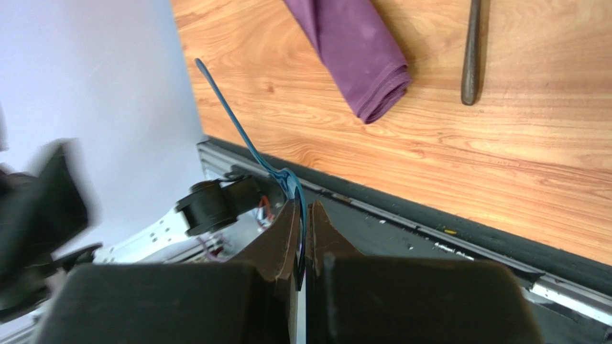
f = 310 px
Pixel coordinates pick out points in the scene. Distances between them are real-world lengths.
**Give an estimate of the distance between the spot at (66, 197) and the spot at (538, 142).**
35.4 cm

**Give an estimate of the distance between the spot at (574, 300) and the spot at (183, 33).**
75.9 cm

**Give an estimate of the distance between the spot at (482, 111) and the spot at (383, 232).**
19.0 cm

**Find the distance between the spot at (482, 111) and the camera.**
24.9 cm

